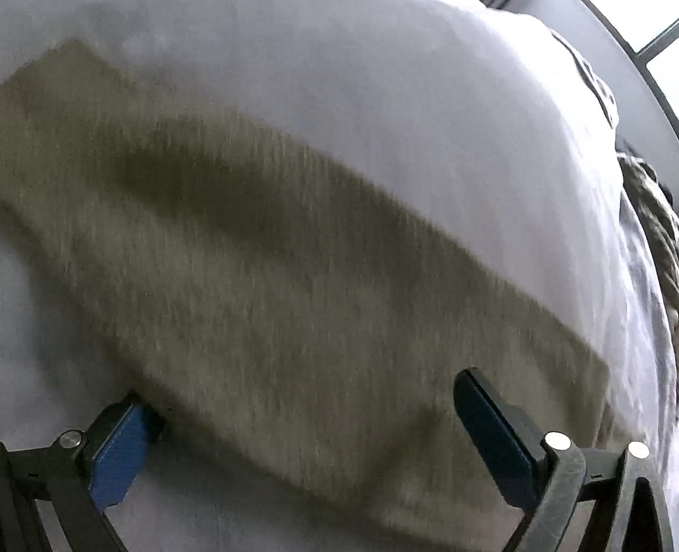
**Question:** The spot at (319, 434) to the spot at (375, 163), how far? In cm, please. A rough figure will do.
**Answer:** 12cm

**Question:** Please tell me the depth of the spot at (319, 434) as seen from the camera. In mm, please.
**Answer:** 105mm

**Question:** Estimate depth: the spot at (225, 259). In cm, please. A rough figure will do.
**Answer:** 11cm

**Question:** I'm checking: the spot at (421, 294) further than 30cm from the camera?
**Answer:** No

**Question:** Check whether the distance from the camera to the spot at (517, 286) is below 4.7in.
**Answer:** No

